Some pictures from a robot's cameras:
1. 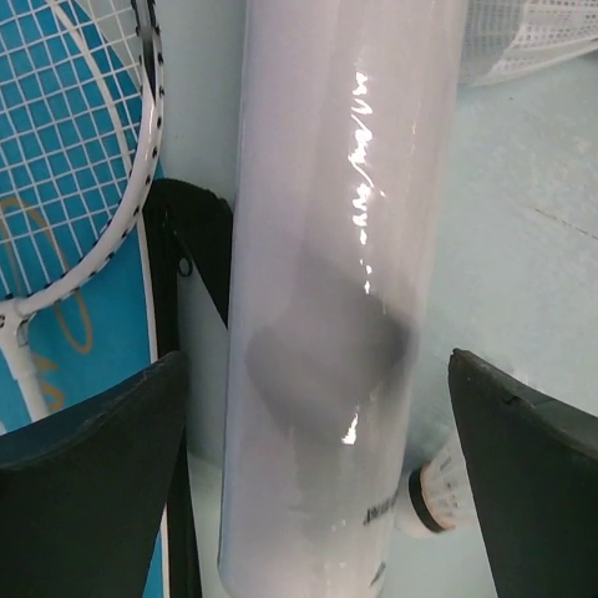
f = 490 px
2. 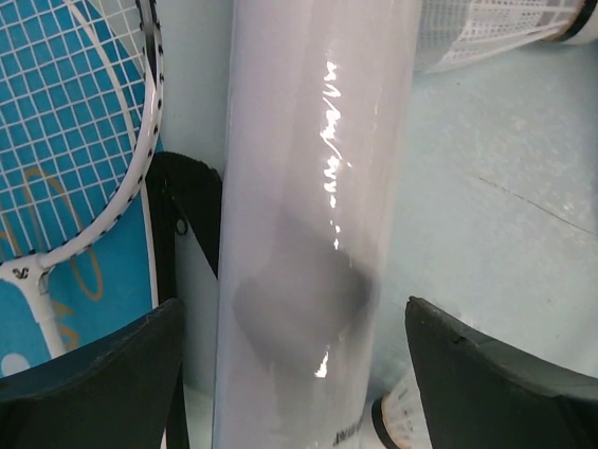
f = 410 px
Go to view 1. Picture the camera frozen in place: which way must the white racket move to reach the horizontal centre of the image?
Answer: right
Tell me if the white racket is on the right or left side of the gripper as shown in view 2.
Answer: left
